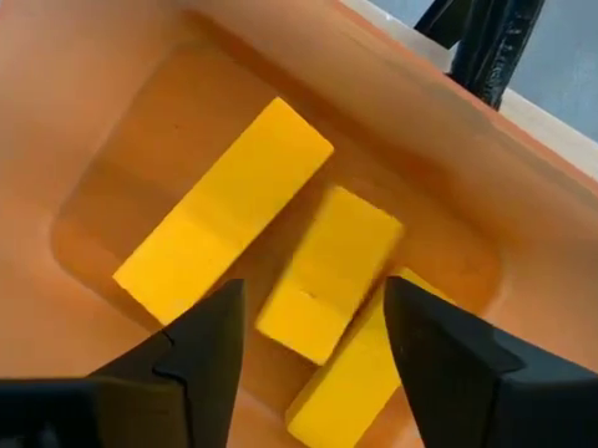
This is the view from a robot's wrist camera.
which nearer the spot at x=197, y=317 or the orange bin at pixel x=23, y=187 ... the spot at x=197, y=317
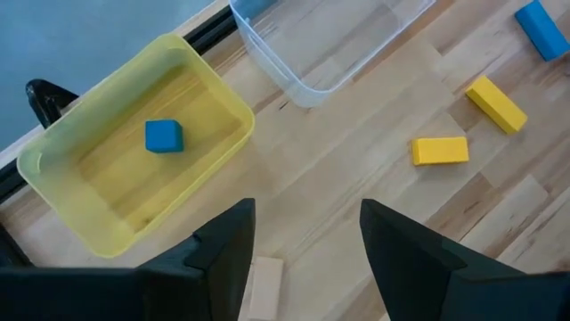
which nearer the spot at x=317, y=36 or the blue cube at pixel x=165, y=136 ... the blue cube at pixel x=165, y=136
